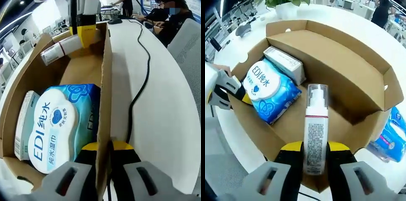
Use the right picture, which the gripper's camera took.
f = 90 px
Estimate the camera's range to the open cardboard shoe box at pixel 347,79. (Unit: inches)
4.3in
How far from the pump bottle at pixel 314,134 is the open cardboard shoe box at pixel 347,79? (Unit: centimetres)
8.3cm
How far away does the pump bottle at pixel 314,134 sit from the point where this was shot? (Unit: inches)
3.7in
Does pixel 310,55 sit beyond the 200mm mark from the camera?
no
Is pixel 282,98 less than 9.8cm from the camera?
no
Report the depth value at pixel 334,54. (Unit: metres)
0.147m
